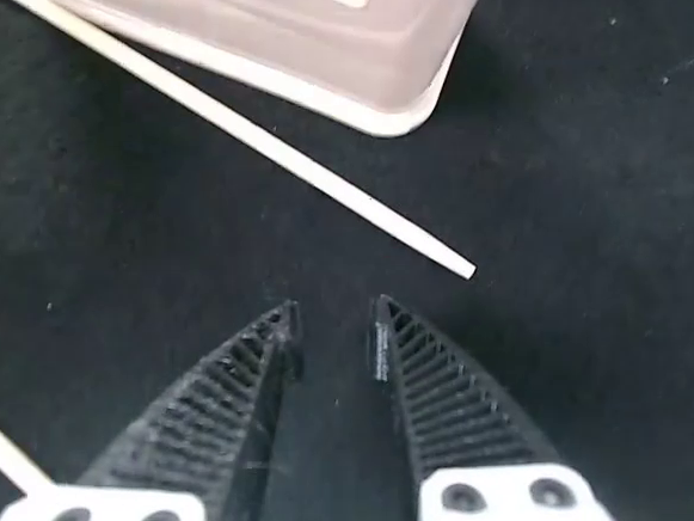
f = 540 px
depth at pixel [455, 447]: 8.9 cm.
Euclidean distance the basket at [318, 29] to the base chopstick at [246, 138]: 4.6 cm.
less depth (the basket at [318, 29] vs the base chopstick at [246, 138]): The basket.
